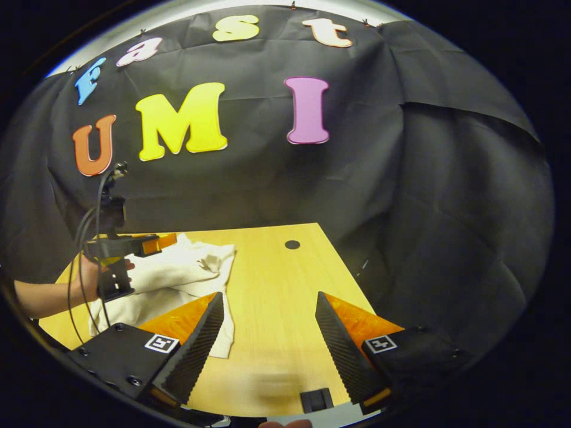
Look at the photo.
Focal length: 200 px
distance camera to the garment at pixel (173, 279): 0.43m.
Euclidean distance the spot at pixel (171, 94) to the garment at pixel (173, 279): 0.71m.
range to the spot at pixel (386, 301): 0.75m.
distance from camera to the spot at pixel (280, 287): 0.47m.
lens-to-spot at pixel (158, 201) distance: 0.65m.
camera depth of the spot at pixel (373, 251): 0.88m.
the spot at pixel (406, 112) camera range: 0.55m.
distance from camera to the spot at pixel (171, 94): 0.46m.
